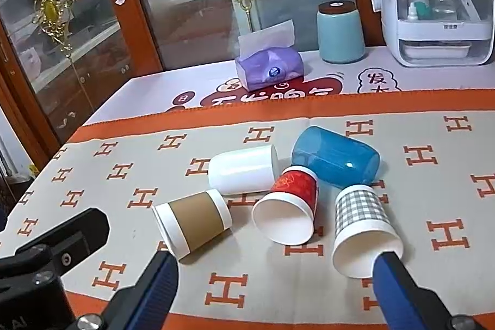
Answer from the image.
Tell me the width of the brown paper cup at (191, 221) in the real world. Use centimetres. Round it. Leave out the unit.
6
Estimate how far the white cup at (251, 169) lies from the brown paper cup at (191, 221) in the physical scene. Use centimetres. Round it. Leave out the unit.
11
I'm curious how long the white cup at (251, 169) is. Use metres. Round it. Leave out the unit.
0.10
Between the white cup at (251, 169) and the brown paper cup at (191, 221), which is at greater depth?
white cup
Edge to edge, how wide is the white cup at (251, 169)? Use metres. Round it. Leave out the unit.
0.06
